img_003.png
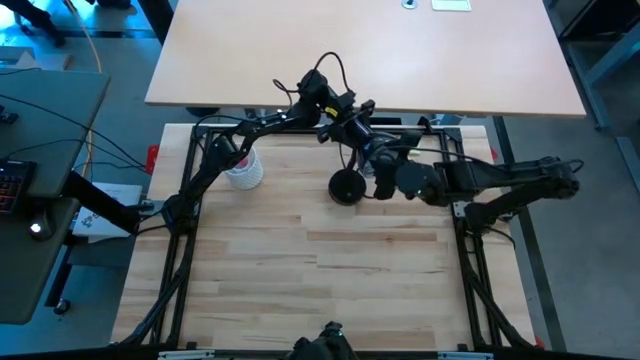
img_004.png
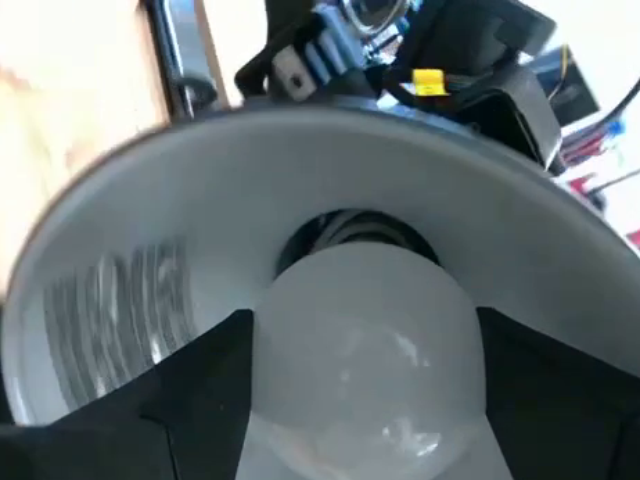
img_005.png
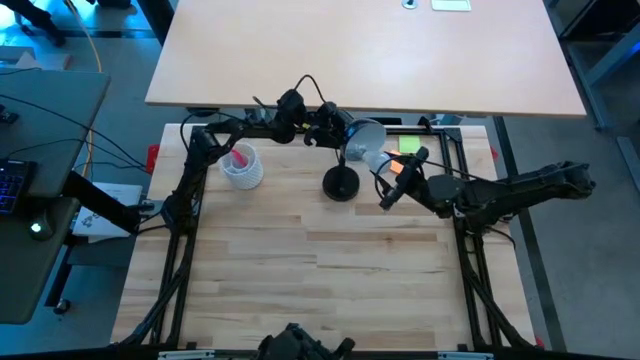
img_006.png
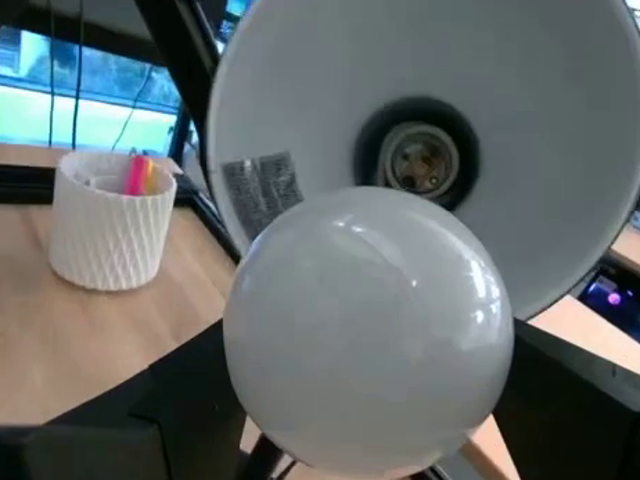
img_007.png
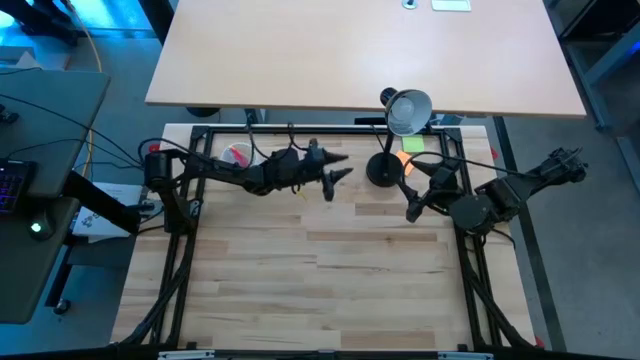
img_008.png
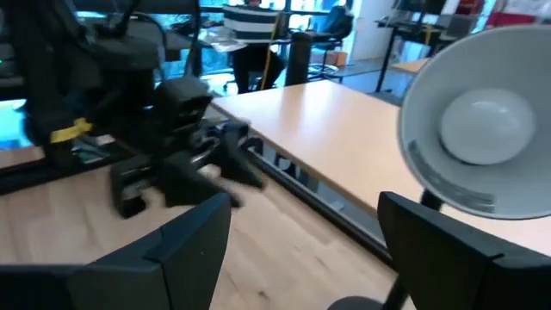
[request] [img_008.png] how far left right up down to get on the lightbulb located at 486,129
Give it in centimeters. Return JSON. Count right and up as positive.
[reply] {"right_cm": 13.6, "up_cm": 0.4}
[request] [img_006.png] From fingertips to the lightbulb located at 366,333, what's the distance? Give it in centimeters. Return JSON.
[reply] {"value_cm": 3.5}
